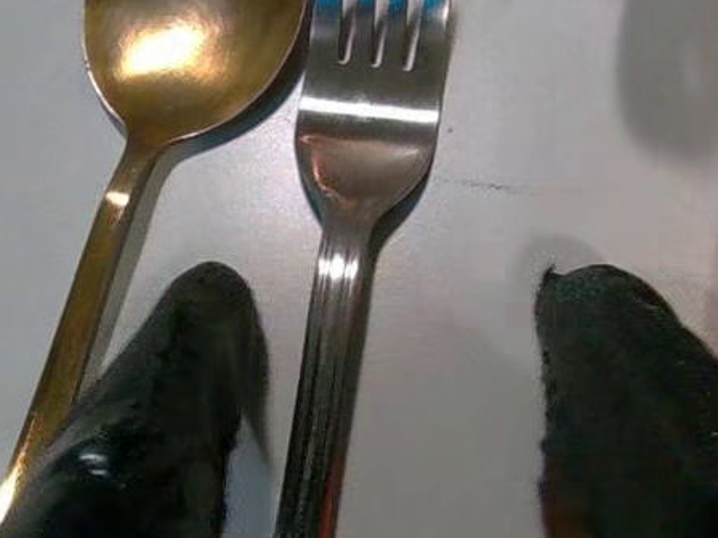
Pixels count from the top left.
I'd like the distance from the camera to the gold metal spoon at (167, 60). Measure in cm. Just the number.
11.6
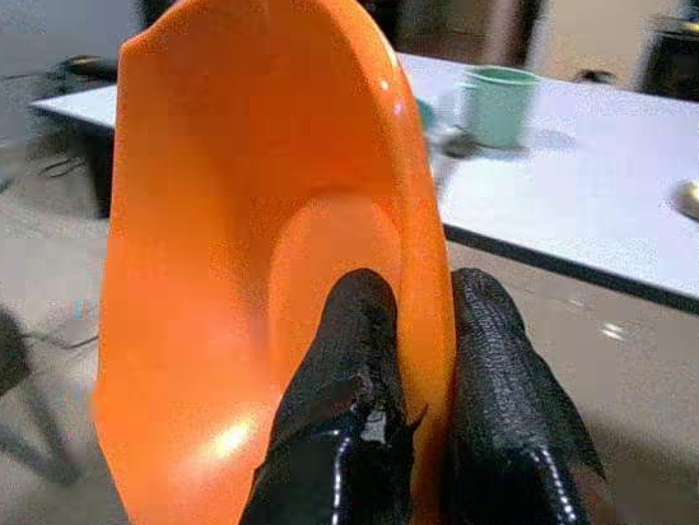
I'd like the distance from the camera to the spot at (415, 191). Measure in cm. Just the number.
7.0
